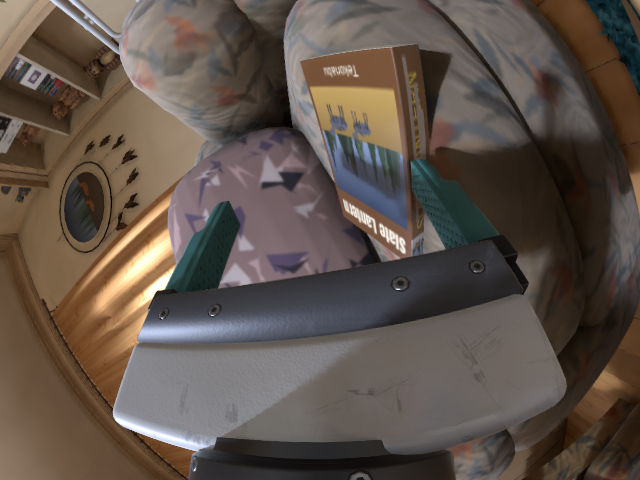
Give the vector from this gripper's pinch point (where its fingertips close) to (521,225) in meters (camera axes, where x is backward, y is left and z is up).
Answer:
(-0.001, -0.151, -0.017)

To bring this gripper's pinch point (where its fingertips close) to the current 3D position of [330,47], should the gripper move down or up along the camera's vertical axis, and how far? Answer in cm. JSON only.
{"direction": "up", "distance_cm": 12.4}

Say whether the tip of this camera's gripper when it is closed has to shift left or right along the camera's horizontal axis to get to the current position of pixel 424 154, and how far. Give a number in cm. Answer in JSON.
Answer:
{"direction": "right", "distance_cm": 7.1}

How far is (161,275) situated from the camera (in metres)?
1.312

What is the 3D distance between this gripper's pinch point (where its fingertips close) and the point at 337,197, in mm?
223

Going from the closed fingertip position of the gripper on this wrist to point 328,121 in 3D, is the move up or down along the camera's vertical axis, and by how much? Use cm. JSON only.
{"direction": "up", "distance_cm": 7.5}

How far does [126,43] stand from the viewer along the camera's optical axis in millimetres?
182

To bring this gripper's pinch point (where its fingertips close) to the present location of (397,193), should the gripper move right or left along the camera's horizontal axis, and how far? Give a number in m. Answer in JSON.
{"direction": "right", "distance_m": 0.058}

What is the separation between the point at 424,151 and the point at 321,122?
0.343 feet

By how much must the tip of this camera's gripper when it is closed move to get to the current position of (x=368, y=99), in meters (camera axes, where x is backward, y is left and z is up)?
(0.002, -0.032, 0.064)

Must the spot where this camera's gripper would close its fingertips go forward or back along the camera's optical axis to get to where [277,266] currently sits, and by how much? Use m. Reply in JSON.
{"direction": "forward", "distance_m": 0.200}

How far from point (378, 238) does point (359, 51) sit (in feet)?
0.564

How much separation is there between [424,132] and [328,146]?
0.351ft

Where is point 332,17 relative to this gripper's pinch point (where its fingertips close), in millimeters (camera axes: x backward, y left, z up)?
(-2, -10, 151)

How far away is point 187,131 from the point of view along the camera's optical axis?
4.386 ft

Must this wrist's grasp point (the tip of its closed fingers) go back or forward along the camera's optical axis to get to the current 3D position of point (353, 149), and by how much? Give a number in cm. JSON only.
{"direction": "forward", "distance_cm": 5.1}

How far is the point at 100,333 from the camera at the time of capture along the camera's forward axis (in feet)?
4.210

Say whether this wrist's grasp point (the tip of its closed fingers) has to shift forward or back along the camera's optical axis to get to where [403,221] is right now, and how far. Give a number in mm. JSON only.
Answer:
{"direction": "forward", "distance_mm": 46}

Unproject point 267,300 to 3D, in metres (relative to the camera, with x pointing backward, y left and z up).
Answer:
(-0.065, 0.014, -0.016)

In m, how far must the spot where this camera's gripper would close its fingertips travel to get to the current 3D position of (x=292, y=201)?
0.205
